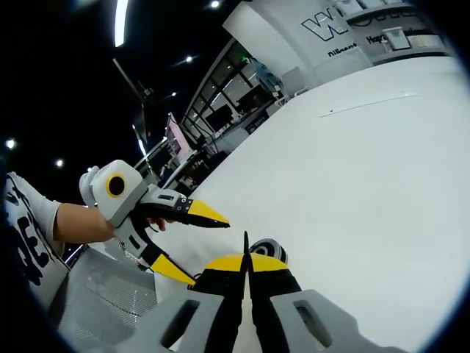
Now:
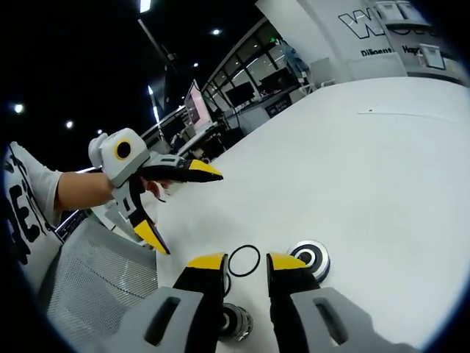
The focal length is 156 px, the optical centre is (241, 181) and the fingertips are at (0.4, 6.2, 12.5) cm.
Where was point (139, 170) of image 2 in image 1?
[138, 207]
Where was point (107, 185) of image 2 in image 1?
[105, 225]
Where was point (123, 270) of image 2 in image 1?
[127, 293]
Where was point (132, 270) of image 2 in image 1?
[136, 293]
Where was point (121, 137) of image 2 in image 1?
[112, 171]
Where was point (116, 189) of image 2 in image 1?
[116, 229]
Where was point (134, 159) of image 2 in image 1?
[129, 195]
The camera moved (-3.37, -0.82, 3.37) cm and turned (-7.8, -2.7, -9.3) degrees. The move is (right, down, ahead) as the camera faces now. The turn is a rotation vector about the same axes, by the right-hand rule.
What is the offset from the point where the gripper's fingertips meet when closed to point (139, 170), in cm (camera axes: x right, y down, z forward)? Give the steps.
Match in image 1: (138, 207)
Lens distortion: too large to triangulate
Depth by eye ≈ 20.5 cm
Right of the camera ≈ -15.8 cm
Down from the camera ≈ -1.6 cm
Offset = (right, down, depth) - fingertips = (-15.8, -1.6, 20.5) - (0.4, 6.2, 12.5) = (-16.2, -7.8, 8.0) cm
Between the fingers? no
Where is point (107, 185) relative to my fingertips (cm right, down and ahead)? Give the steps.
Match in image 1: (105, 225)
Lens distortion: too large to triangulate
Depth by eye ≈ 18.0 cm
Right of the camera ≈ -21.4 cm
Down from the camera ≈ 0.7 cm
Offset = (right, down, depth) - fingertips = (-21.4, 0.7, 18.0) - (0.4, 6.2, 12.5) = (-21.8, -5.5, 5.5) cm
Between the fingers? no
